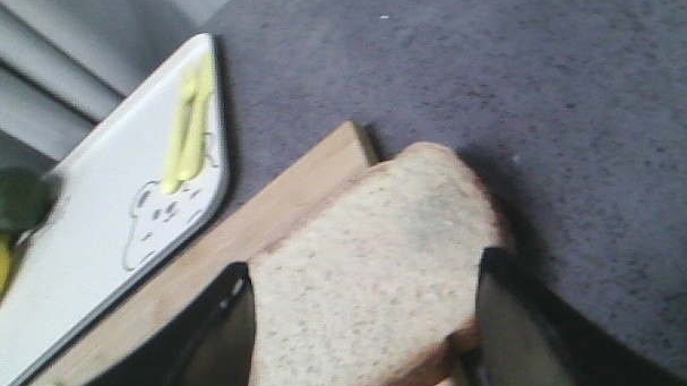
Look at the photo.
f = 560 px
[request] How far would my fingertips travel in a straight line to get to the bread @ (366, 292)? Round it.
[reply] The fingertips are 13 cm from the bread @ (366, 292).
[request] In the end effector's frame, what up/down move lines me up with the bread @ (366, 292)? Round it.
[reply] In the end effector's frame, the vertical correction needed to align with the bread @ (366, 292) is 8 cm down.
